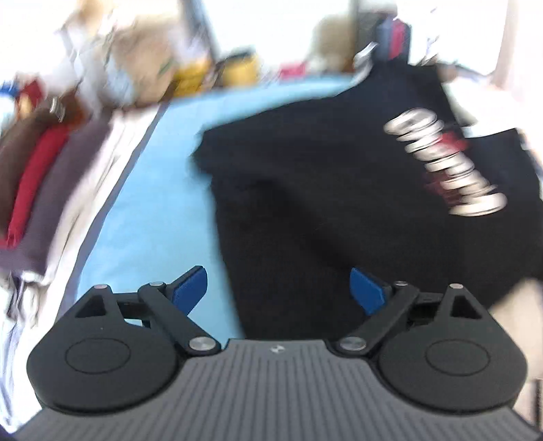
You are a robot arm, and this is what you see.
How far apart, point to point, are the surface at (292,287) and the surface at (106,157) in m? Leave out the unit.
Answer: 0.466
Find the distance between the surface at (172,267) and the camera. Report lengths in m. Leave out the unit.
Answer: 0.297
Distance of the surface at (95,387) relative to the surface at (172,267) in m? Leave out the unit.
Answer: 0.272
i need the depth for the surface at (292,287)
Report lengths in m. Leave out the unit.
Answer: 0.248
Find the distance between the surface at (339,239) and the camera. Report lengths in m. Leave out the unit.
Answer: 0.269
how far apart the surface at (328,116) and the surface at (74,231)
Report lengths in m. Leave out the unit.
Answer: 0.488
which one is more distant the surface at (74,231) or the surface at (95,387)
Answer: surface at (74,231)
